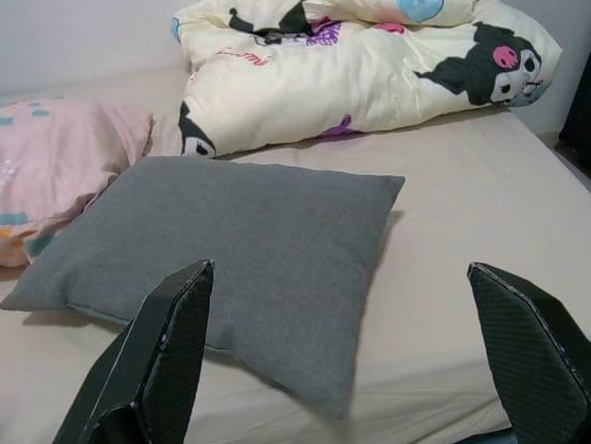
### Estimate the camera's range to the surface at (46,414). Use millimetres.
459 millimetres

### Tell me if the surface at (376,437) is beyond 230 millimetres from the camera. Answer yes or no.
Yes

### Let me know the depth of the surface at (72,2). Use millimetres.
903 millimetres

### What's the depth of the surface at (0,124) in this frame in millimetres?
619 millimetres

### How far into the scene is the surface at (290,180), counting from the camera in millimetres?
502 millimetres

